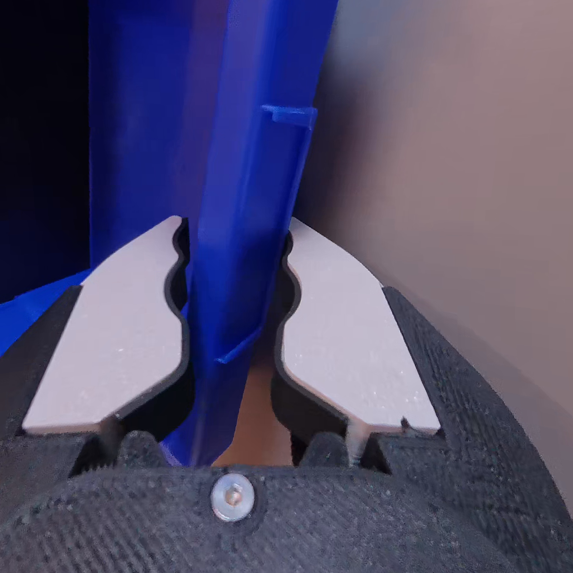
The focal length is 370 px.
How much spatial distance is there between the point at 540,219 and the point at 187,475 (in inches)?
4.15

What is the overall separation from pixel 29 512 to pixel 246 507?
1.13 inches

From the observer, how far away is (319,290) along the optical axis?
96mm

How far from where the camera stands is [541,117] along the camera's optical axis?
9.7 centimetres

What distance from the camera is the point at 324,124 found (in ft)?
0.407

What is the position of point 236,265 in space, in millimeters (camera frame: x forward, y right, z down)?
(104, -15, -7)

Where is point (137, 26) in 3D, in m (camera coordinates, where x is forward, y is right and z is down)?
(0.145, -0.068, -0.118)

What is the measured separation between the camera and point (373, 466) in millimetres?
69

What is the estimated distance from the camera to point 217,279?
0.349 ft

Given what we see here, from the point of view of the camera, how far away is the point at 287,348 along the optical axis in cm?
8.0

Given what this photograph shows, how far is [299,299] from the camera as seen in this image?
0.093 metres

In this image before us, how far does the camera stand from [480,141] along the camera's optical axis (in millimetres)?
105

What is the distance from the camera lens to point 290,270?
0.102 m

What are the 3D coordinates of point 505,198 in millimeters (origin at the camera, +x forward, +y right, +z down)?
(108, 58, -25)

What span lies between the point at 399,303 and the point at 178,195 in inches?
4.63
